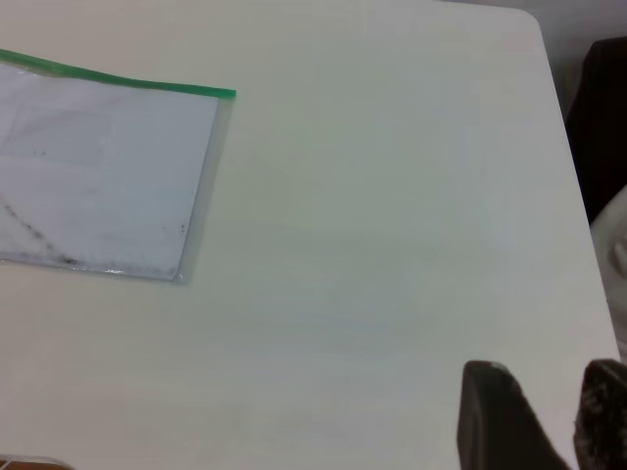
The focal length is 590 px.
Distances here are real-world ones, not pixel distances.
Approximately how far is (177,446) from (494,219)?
1.155 ft

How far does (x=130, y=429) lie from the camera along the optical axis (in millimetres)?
449

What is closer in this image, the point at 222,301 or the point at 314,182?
the point at 222,301

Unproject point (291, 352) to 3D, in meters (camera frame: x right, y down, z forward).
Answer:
(-0.014, 0.092, 0.490)

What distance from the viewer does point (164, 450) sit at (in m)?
0.44

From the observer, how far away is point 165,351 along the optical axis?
0.48 metres

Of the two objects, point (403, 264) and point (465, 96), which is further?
point (465, 96)

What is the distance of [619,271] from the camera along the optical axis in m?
0.70

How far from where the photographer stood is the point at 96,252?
526mm

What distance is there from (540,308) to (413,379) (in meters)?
0.14

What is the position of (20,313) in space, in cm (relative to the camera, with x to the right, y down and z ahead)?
(-23.5, 6.0, 49.1)

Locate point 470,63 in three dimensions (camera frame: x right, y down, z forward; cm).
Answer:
(18.9, -20.6, 69.7)

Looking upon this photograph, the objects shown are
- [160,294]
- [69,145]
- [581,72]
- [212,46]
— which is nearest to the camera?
[160,294]

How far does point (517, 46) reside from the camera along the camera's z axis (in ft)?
2.36

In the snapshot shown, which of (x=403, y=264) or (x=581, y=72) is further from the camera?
(x=581, y=72)

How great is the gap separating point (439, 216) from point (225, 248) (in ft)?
0.68

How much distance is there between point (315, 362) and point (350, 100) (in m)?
0.30

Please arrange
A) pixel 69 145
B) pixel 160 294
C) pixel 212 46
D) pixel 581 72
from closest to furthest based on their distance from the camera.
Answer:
pixel 160 294 → pixel 69 145 → pixel 212 46 → pixel 581 72

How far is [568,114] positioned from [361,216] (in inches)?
21.82

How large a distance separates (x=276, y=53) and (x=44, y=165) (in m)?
0.28

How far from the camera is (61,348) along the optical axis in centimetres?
47.8

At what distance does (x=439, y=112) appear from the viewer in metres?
0.65

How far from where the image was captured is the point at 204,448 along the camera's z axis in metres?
0.45
